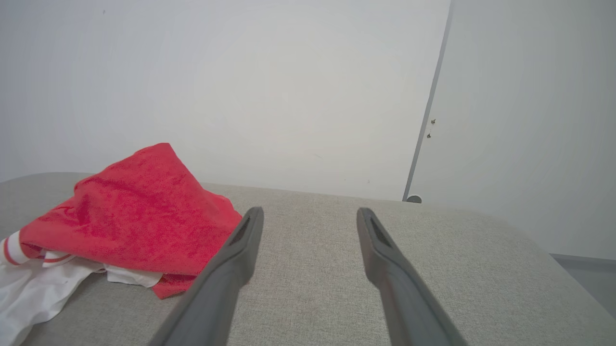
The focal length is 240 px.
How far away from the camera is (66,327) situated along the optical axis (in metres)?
0.206

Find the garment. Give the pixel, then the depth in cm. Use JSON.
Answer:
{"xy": [130, 216], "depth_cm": 21.5}

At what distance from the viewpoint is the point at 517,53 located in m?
0.560

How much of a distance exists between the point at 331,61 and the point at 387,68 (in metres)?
0.128

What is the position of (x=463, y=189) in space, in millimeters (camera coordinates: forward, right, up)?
(712, 468, -49)

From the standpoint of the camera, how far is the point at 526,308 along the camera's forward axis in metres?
0.250

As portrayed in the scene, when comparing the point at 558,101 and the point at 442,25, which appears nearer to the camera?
the point at 442,25

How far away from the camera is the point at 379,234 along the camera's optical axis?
0.289 ft

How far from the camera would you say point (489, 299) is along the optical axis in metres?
0.259

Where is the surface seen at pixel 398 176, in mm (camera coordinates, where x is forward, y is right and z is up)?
(644, 243, -9)

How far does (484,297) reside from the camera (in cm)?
26.1

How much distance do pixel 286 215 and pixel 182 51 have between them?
466 millimetres

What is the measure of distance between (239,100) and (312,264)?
45.6 centimetres

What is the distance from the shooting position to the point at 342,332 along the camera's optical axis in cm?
21.8

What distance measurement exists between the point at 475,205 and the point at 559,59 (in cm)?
43.1

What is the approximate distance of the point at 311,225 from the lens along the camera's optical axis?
14.06 inches

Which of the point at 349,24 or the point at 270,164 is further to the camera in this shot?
the point at 270,164

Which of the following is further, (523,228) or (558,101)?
(523,228)
